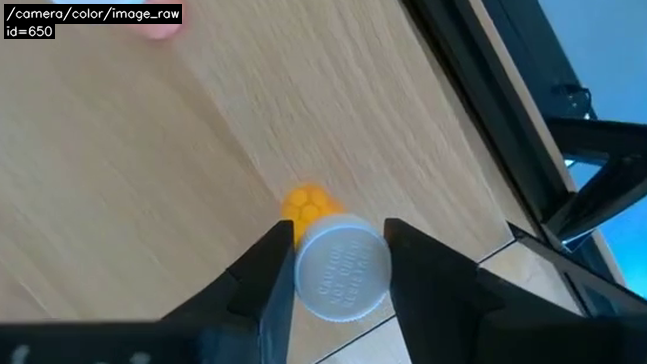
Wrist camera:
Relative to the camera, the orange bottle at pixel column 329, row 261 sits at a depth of 9 centimeters.
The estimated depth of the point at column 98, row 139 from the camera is 15 centimeters.
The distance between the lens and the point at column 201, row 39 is 14 centimeters.
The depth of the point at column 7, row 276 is 19 centimeters.
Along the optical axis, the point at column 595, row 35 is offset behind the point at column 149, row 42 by 78 centimeters.
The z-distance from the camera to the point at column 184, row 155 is 15 centimeters.
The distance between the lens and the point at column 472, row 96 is 20 centimeters.
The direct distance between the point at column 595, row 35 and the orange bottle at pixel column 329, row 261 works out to 111 centimeters.
